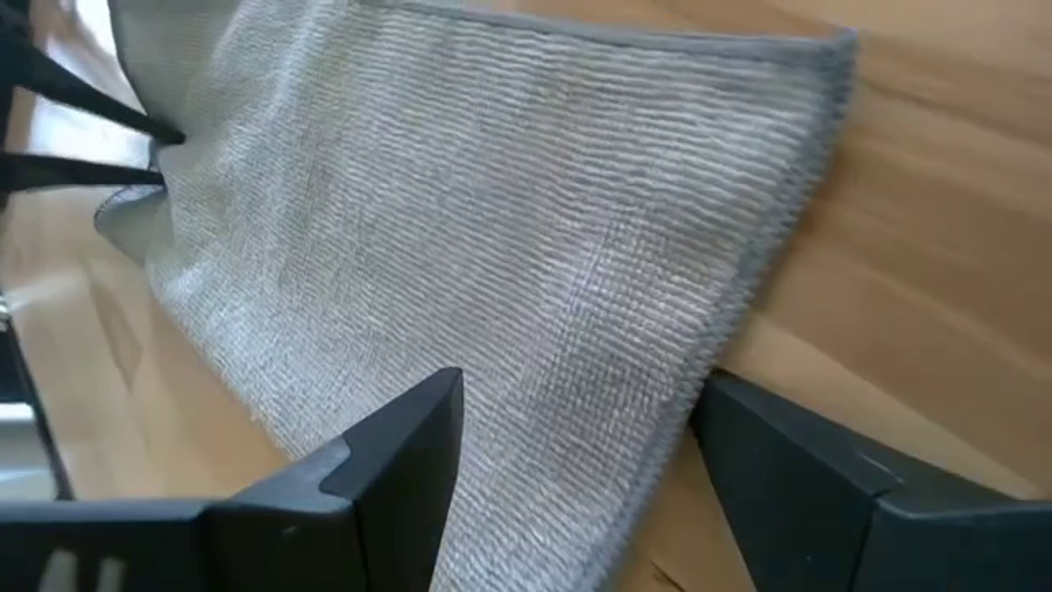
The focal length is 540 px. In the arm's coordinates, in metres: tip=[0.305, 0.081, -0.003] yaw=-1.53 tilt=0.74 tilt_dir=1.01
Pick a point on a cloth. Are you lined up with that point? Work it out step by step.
Cloth: pixel (487, 194)
Going straight down, the gripper lands at: (607, 387)
Offset right in the picture ~ -0.036 m
Offset up in the picture ~ 0.047 m
Picture right, in the arm's axes = (cos(yaw), sin(yaw)) = (cos(-1.53), sin(-1.53)) = (0.041, -0.999)
Picture up, in the arm's axes = (-sin(yaw), cos(yaw)) = (0.999, 0.041)
Move = offset right * picture right + offset up * picture up = -0.036 * (0.041, -0.999) + 0.047 * (0.999, 0.041) = (0.045, 0.038) m
New position = tip + move = (0.305, 0.081) + (0.045, 0.038) = (0.350, 0.119) m
Distance to move = sqrt(0.045**2 + 0.038**2) = 0.059 m
Lined up (within 0.02 m)? 0.059 >= 0.02, so no
